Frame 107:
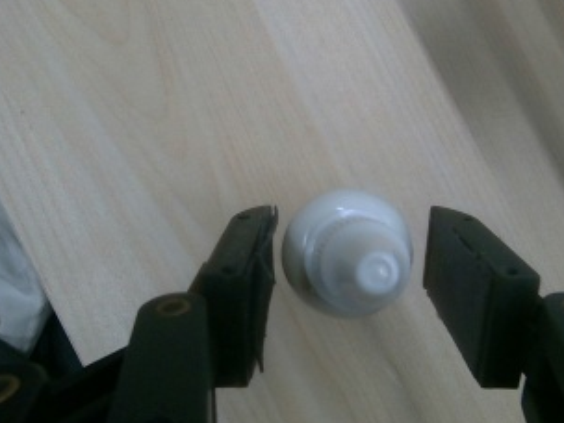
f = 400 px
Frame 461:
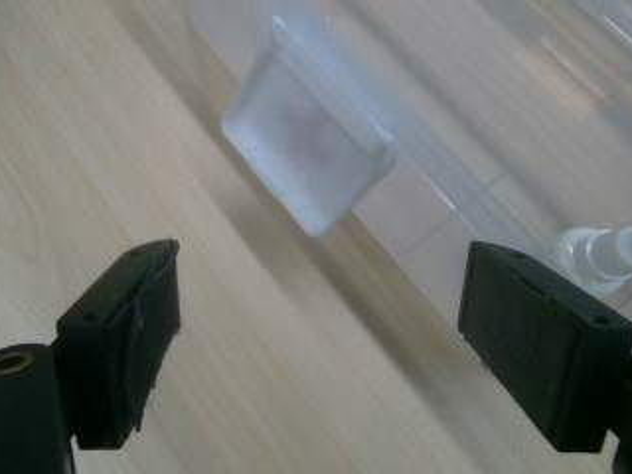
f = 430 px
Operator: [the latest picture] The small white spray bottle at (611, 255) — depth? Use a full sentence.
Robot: The camera sees the small white spray bottle at (611, 255) at a depth of 166 mm.
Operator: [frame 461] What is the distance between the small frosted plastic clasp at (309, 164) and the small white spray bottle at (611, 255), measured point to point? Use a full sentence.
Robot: As the crow flies, the small frosted plastic clasp at (309, 164) to the small white spray bottle at (611, 255) is 117 mm.
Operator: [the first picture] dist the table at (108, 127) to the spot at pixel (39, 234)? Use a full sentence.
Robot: The distance separating the table at (108, 127) and the spot at pixel (39, 234) is roughly 43 mm.
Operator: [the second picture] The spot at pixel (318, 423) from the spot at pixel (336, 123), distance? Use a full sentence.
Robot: From the spot at pixel (318, 423) to the spot at pixel (336, 123) it is 140 mm.
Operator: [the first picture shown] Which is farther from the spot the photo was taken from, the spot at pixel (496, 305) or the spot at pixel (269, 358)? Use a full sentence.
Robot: Measured from the camera, the farther of the spot at pixel (496, 305) and the spot at pixel (269, 358) is the spot at pixel (269, 358).
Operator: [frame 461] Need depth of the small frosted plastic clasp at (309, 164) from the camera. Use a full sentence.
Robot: The estimated depth of the small frosted plastic clasp at (309, 164) from the camera is 173 mm.
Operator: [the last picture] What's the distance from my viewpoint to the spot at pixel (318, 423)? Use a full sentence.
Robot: Looking through the camera, the spot at pixel (318, 423) is about 206 mm away.
